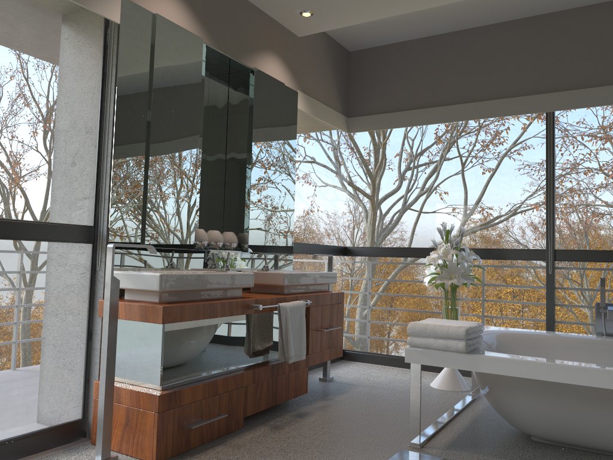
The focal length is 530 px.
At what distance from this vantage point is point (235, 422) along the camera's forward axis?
2882mm

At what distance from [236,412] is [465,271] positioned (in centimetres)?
208

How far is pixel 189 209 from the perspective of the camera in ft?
10.6

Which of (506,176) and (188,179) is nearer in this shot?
(188,179)

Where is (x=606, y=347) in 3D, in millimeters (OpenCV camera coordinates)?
(1858, 763, 3293)

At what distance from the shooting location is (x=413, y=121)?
15.8 ft

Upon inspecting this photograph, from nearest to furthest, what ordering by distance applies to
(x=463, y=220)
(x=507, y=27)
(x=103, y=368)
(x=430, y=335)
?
(x=103, y=368)
(x=430, y=335)
(x=507, y=27)
(x=463, y=220)

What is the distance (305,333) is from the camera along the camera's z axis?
3337 millimetres

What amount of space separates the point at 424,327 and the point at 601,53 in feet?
9.35

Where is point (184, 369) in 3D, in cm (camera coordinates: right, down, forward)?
(-60, 71, 262)

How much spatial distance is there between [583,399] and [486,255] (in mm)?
1995

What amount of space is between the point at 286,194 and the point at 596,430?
2.57m

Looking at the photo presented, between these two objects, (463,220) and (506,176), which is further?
(463,220)

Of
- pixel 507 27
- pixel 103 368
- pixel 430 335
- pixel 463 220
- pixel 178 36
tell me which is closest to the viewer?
pixel 103 368

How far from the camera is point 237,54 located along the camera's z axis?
3700mm

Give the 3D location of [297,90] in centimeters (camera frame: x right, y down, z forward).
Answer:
(-7, -110, 437)

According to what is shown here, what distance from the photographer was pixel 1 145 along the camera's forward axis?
2008 centimetres

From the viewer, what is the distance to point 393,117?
4930 mm

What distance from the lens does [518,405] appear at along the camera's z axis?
9.02ft

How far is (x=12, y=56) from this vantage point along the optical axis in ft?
14.4

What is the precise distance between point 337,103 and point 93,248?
9.61 ft

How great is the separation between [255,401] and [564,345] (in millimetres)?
1996

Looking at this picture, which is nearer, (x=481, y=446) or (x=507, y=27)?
(x=481, y=446)
